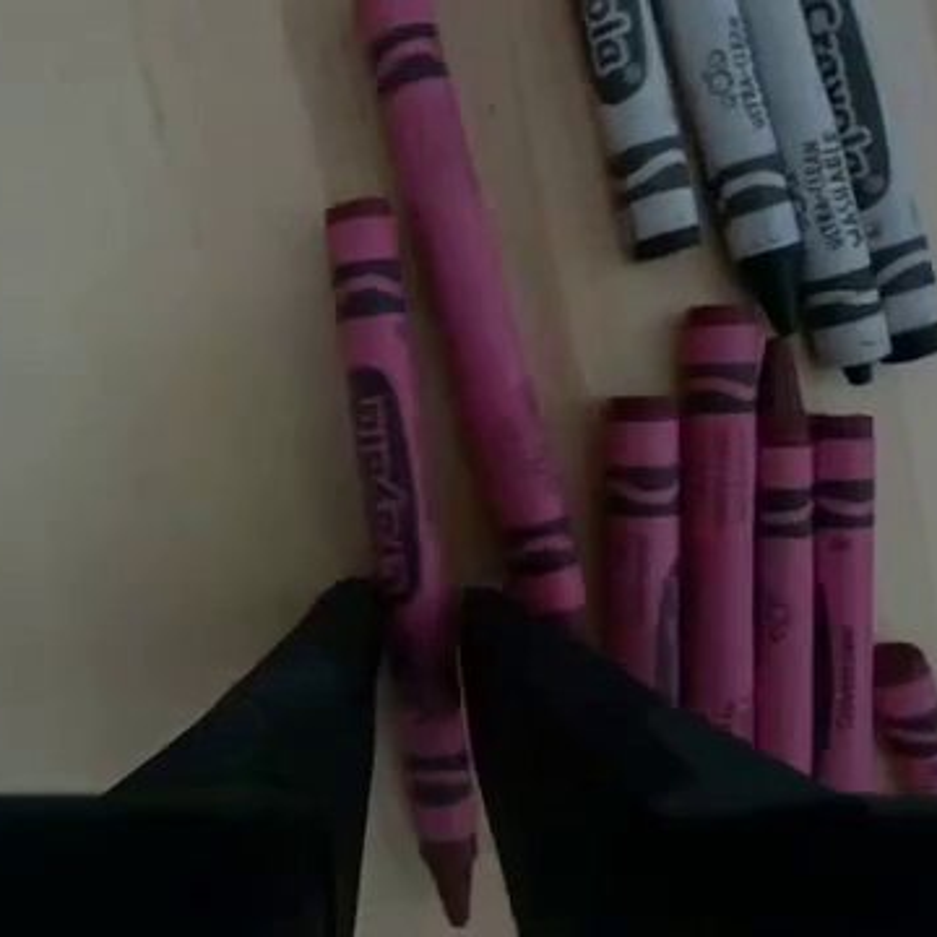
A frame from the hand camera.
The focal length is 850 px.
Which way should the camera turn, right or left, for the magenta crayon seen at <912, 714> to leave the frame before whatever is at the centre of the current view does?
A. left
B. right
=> A. left
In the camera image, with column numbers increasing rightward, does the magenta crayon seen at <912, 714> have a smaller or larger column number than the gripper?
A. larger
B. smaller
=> A. larger
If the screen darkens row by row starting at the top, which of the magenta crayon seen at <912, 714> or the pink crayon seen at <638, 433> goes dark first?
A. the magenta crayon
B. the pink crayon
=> B. the pink crayon
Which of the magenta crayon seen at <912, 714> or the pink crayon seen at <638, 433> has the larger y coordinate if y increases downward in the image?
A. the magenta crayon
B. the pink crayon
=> A. the magenta crayon
